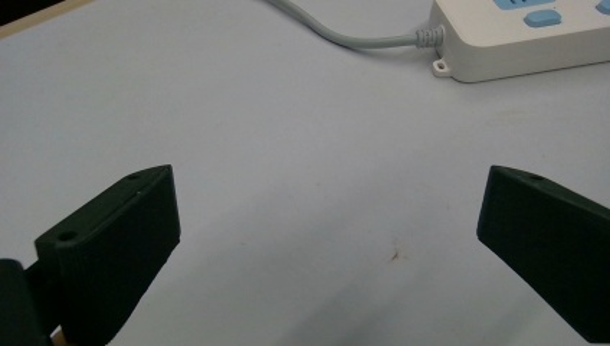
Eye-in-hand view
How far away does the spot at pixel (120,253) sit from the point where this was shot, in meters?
approx. 0.066 m
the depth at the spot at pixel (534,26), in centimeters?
approx. 18.4 cm
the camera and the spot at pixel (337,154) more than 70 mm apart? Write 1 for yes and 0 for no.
1
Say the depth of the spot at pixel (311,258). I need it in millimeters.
approx. 153 mm
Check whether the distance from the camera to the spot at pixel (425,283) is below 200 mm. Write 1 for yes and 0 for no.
1
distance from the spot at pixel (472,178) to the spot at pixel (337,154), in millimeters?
approx. 74 mm
